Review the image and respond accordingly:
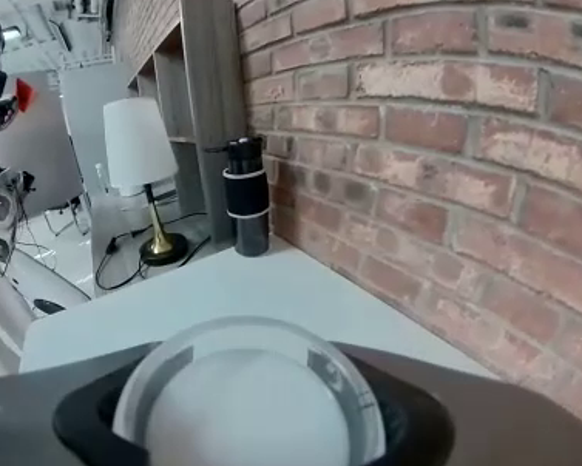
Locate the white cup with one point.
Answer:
(249, 455)

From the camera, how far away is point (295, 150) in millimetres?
457

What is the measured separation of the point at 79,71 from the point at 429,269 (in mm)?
1916

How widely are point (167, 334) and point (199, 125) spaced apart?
429 mm

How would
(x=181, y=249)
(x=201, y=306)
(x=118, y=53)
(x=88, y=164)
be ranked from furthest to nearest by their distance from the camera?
(x=118, y=53), (x=88, y=164), (x=181, y=249), (x=201, y=306)

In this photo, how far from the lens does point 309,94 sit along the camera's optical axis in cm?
38.0

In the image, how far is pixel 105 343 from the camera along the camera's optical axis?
0.28m

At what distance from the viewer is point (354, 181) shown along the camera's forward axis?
38.0 centimetres

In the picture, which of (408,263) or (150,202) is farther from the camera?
(150,202)

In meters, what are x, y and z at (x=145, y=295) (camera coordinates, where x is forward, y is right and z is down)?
(0.393, -0.281, 0.126)

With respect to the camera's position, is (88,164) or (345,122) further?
(88,164)

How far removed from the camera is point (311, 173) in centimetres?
44.7

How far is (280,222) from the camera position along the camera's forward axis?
0.58m

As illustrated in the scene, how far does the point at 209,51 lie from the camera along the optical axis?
41.0 centimetres

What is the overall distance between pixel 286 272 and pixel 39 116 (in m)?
1.72

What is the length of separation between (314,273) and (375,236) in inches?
5.92

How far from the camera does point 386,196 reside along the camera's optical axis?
345mm

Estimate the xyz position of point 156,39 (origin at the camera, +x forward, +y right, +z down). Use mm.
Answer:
(833, -622, -980)
